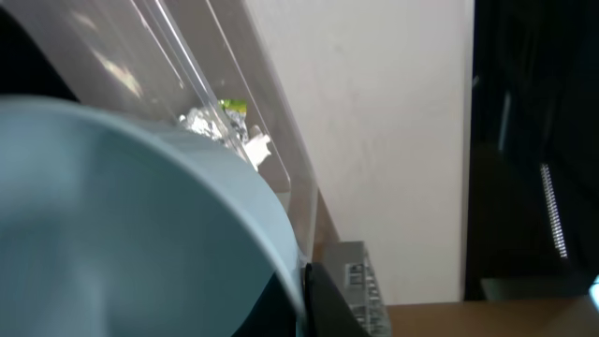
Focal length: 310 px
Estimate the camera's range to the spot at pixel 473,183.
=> 30.9 in
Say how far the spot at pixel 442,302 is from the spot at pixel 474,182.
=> 25.4 in
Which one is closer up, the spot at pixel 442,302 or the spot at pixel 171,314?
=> the spot at pixel 171,314
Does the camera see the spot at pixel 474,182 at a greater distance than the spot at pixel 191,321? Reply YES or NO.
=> YES
